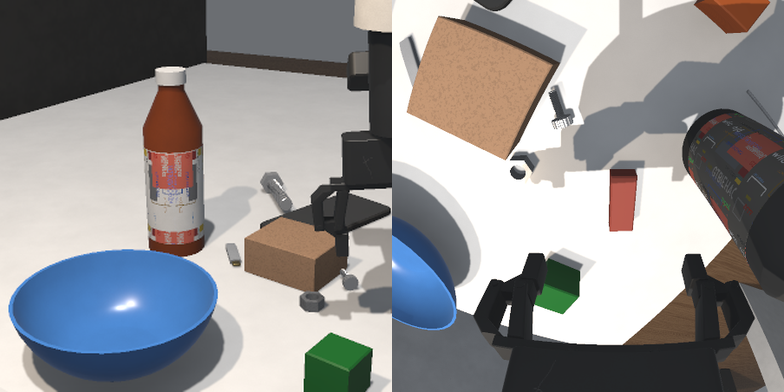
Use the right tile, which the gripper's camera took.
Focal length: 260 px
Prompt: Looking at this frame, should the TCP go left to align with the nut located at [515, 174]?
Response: yes

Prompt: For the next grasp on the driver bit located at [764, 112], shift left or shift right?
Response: right

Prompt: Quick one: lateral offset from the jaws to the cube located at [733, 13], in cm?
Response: 6.9 cm to the right

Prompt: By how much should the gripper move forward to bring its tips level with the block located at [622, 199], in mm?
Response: 60 mm

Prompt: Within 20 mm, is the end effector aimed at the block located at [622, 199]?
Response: yes

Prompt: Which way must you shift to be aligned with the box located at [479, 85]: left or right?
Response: left

